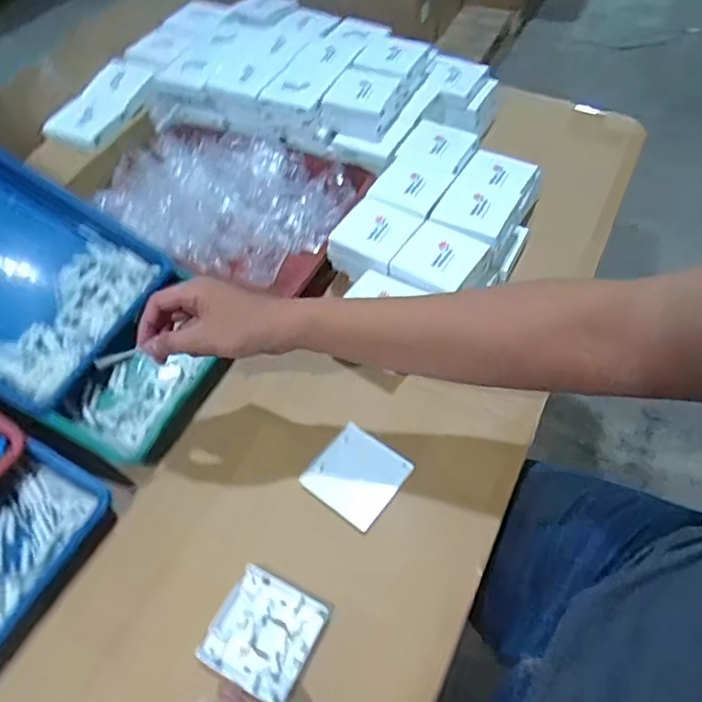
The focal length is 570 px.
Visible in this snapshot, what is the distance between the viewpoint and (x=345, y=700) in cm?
48.8

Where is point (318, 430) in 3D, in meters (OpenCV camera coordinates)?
(-0.036, 0.088, 0.632)

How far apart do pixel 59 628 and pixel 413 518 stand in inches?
13.63

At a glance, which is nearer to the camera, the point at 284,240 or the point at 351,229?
the point at 351,229

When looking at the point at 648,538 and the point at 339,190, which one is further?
the point at 339,190

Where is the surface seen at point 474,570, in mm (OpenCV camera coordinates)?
(119, 212, 553)

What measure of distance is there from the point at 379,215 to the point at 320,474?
32.2 centimetres

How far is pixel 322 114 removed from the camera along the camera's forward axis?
783mm

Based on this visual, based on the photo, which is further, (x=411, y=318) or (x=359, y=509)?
(x=359, y=509)

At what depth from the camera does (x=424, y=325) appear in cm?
48.2

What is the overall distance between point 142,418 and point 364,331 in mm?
296

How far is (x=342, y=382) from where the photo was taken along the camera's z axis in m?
0.66

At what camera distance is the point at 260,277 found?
77.0cm

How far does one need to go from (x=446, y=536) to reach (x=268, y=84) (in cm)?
63.8

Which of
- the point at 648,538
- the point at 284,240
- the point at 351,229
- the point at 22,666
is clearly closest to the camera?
the point at 648,538

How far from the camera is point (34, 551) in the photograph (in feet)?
1.83

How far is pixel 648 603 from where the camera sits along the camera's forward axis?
0.37 m

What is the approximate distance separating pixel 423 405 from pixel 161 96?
0.57 meters

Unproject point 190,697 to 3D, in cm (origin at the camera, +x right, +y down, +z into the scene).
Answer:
(-13.9, 30.1, 49.4)

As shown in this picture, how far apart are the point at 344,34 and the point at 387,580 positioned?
0.78m

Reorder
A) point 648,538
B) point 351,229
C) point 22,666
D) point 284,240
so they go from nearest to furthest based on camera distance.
point 648,538, point 22,666, point 351,229, point 284,240

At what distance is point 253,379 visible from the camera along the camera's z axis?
0.66 metres

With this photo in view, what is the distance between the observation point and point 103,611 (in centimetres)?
53.8
